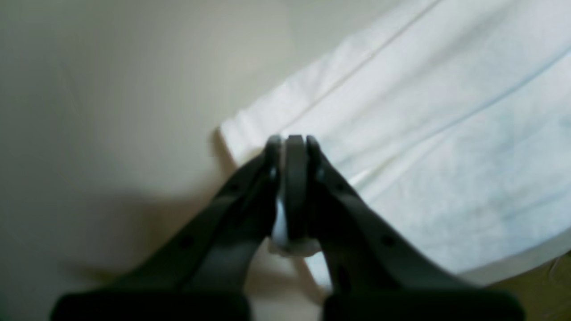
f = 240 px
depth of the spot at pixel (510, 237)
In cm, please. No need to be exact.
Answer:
Roughly 14 cm.
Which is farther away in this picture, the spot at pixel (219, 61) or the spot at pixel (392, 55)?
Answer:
The spot at pixel (219, 61).
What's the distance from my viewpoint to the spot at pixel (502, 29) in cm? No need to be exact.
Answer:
Roughly 12 cm.
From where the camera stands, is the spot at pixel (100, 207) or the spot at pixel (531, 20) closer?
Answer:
The spot at pixel (531, 20).
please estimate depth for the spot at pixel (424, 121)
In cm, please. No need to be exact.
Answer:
Roughly 14 cm.
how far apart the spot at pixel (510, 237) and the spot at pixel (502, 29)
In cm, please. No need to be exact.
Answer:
Roughly 12 cm.
